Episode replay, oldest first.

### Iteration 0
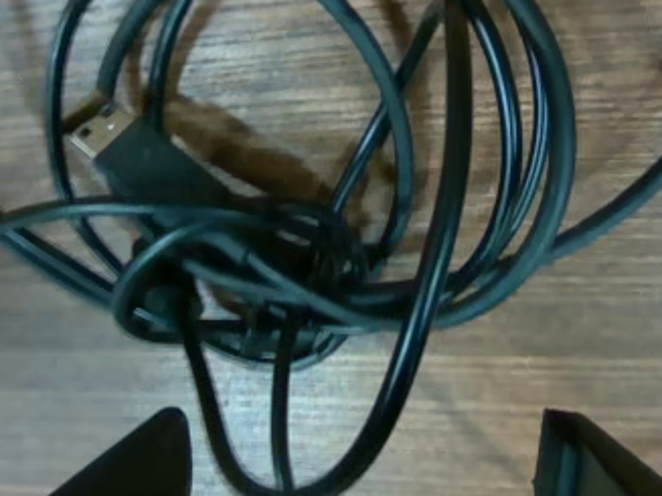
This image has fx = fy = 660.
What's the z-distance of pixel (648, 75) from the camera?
0.121 metres.
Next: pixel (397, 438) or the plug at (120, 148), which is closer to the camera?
The plug at (120, 148).
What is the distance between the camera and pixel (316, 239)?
0.132 metres.

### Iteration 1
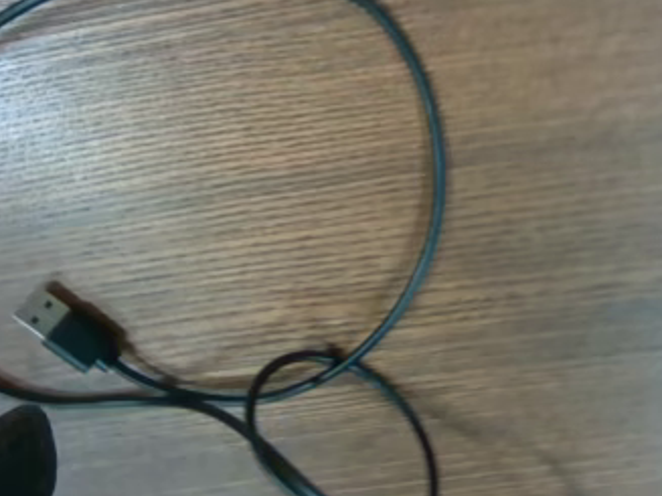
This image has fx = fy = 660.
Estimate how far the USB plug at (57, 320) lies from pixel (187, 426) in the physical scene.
0.055 metres.
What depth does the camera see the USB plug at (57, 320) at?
0.218 metres.
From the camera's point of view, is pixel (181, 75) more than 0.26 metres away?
No.
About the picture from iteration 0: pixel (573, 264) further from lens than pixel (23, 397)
No.
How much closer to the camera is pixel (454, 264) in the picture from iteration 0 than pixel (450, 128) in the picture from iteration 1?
0.054 metres.
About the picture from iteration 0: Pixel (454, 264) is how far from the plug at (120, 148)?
0.075 metres.
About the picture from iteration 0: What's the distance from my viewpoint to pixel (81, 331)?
0.181 metres.
